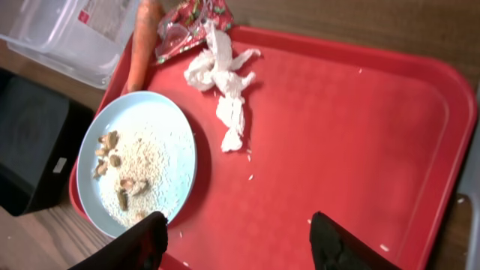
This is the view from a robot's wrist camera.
Q1. Follow the gripper's pointing line: does it get within 2 inches of the large red serving tray at (361, 112)? Answer yes or no.
A1. No.

Q2. Are my fingertips within 17 inches of the white label at (102, 15)? Answer yes or no.
A2. Yes.

Q3. How far are the gripper fingertips from the plate at (140, 108) (inches)?
A3. 10.9

Q4. What is the forward (approach-axis) distance from the jaw tips to the large red serving tray at (361, 112) (inches)?
A4. 6.3

